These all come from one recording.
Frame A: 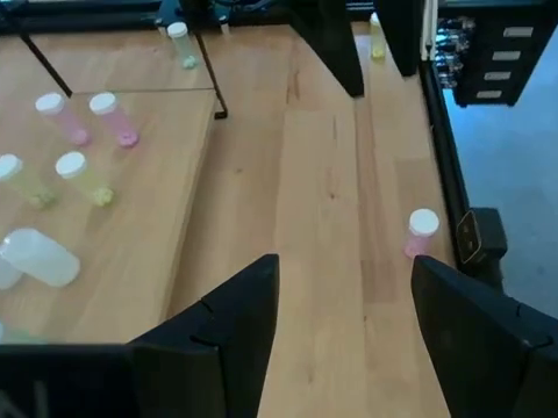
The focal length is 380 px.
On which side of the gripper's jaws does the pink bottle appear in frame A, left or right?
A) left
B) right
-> A
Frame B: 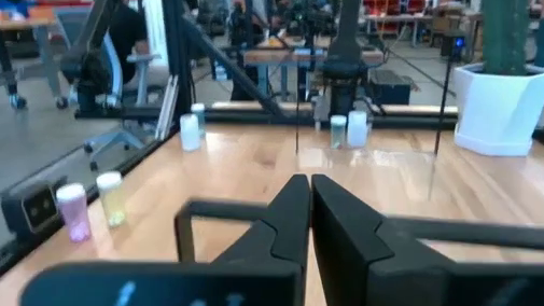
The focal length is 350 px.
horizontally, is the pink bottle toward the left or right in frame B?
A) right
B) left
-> B
